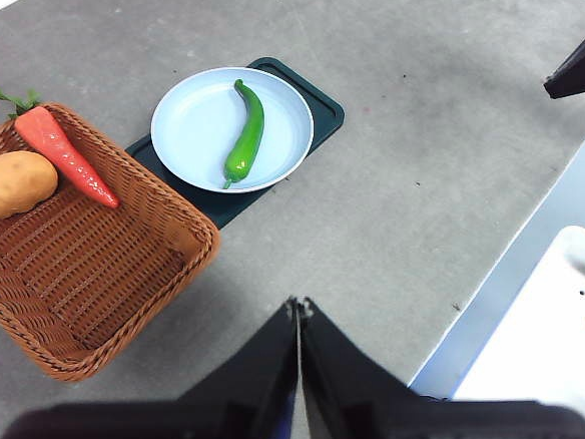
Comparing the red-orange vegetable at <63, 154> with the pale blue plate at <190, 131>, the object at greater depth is the pale blue plate.
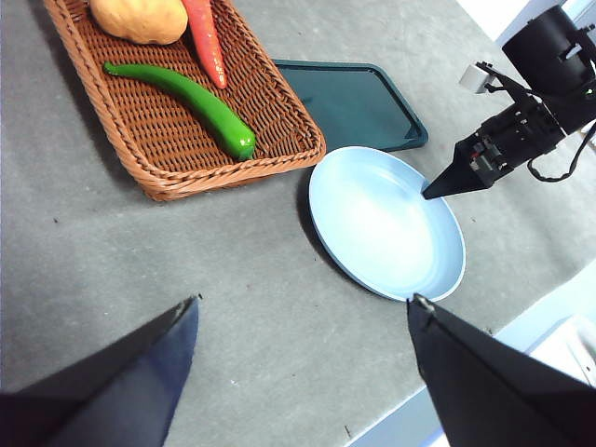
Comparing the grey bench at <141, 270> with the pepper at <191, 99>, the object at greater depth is the pepper.
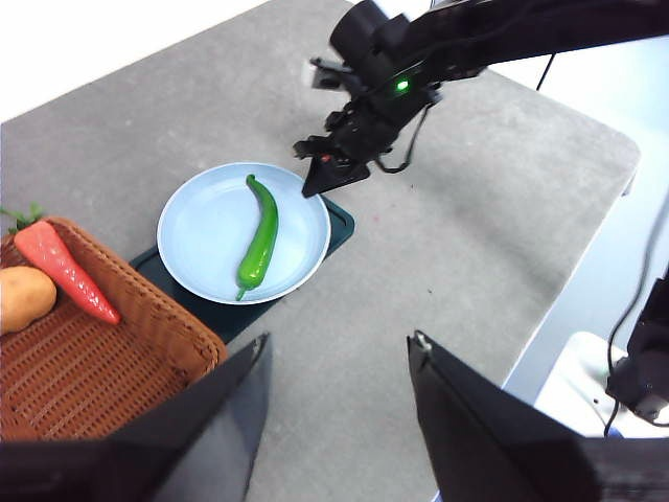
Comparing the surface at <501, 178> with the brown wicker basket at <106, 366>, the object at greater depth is the surface at <501, 178>.
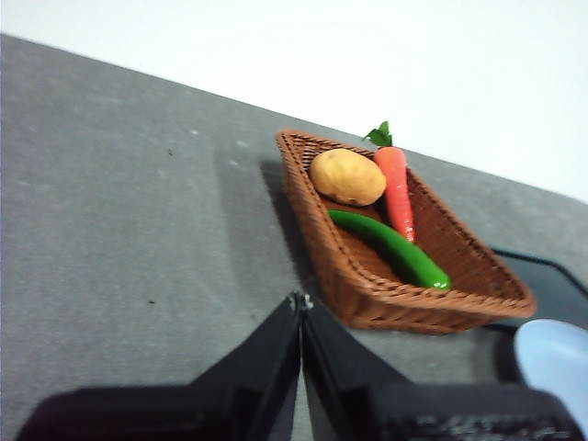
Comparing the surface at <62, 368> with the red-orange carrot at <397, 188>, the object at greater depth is the red-orange carrot at <397, 188>.
